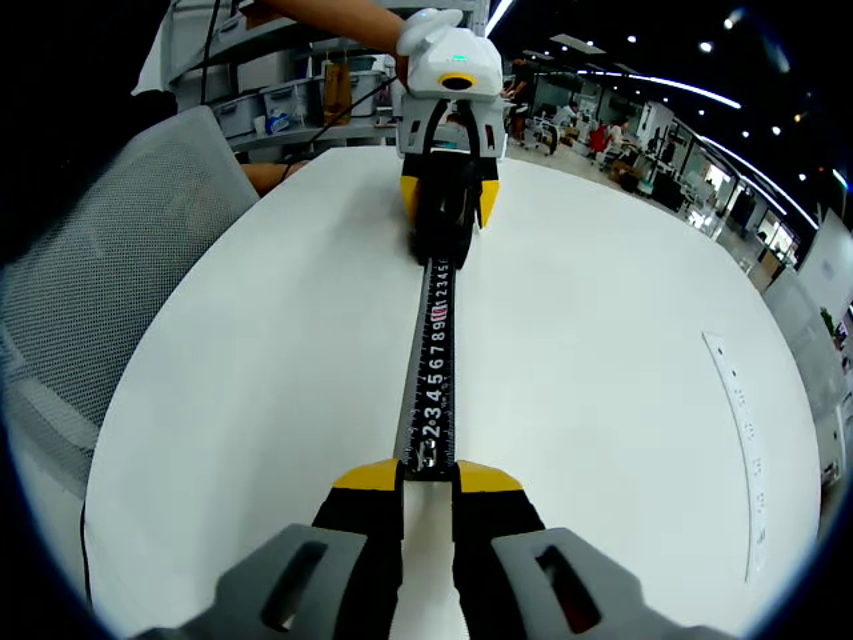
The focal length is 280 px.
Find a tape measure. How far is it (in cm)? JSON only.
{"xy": [431, 447], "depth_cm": 12.9}
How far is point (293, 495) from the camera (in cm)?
11.1
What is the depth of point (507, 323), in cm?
19.8
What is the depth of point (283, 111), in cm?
82.4
